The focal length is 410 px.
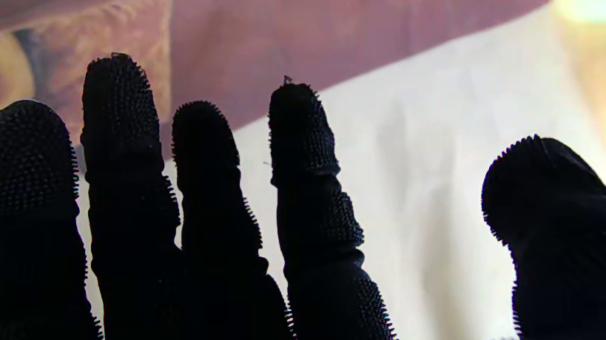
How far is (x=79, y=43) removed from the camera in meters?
0.618

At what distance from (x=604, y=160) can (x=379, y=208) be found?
55.8cm

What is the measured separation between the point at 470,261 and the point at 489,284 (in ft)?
0.229

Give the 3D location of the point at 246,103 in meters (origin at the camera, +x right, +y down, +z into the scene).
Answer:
(-0.110, -0.128, 0.759)

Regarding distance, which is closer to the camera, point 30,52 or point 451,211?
point 30,52

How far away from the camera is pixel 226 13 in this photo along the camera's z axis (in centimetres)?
70.8

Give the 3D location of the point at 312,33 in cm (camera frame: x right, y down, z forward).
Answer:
(1.7, -26.2, 76.6)

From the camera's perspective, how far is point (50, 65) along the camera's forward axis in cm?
60.2

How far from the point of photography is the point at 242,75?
746 millimetres

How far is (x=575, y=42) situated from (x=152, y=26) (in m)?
0.900

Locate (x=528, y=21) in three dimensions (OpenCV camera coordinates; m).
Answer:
(0.473, -0.315, 0.887)

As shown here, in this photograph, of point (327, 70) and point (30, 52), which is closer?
point (30, 52)

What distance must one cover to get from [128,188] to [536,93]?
3.286 ft

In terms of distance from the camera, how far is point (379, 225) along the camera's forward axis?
862 mm

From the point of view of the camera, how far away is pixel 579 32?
36.92 inches

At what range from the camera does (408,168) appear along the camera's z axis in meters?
0.858

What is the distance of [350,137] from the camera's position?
2.702 ft

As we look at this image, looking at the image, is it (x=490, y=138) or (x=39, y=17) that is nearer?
(x=39, y=17)

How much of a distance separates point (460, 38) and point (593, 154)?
43.0 cm

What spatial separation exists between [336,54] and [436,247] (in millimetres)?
452

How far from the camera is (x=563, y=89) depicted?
940 millimetres
